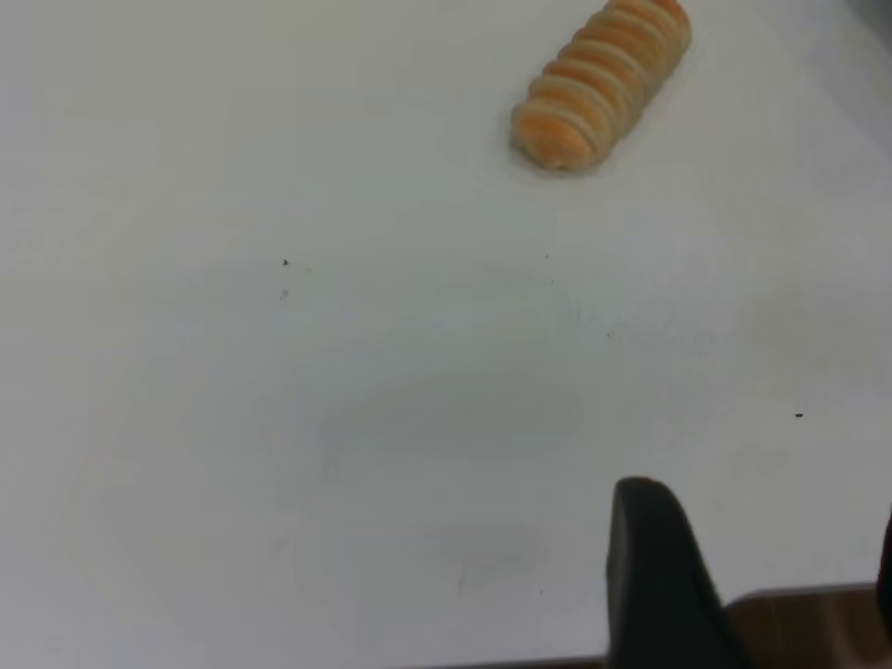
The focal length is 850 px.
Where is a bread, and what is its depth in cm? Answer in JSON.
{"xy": [590, 94], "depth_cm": 50.7}
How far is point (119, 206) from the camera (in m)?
0.531
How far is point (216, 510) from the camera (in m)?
0.442
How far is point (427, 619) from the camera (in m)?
0.415
